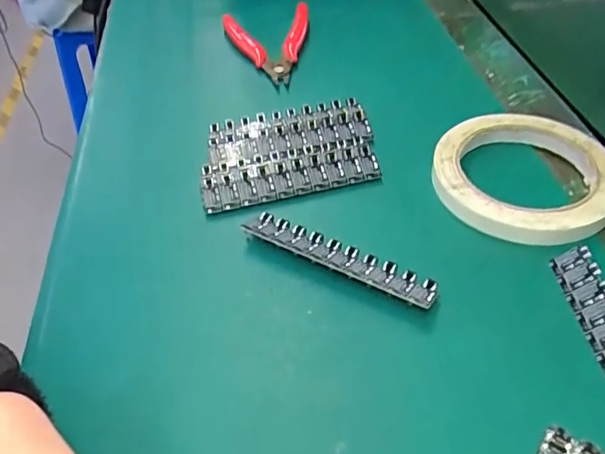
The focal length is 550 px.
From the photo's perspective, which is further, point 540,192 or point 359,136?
point 359,136

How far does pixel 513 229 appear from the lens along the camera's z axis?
292 millimetres

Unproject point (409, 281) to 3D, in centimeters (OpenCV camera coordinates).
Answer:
(5.4, 2.7, 27.6)

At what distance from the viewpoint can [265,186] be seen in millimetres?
326

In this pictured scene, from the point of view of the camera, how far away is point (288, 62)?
1.422 feet

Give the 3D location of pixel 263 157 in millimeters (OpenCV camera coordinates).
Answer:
(-25, -44, 348)

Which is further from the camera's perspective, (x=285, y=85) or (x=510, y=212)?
(x=285, y=85)

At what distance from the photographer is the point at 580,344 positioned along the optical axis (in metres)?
0.253

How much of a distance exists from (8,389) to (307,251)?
0.150 m

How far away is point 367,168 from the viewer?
1.109ft

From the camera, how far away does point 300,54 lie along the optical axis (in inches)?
17.95

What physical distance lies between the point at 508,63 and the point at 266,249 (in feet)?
0.892

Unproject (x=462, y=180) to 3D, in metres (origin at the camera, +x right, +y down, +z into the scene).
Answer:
(0.093, -0.027, 0.318)

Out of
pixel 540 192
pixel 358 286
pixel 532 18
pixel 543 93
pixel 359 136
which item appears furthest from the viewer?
pixel 532 18

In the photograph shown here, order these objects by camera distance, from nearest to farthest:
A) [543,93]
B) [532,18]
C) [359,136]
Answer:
[359,136] → [543,93] → [532,18]

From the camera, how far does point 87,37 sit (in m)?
1.163

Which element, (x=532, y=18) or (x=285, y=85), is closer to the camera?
(x=285, y=85)

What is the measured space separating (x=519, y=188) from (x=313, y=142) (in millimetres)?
130

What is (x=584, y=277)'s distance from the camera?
0.887 feet

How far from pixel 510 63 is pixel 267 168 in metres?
0.235

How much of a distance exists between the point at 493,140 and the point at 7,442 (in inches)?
12.25

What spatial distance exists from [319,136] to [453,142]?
0.280 ft

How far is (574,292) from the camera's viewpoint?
0.270 meters
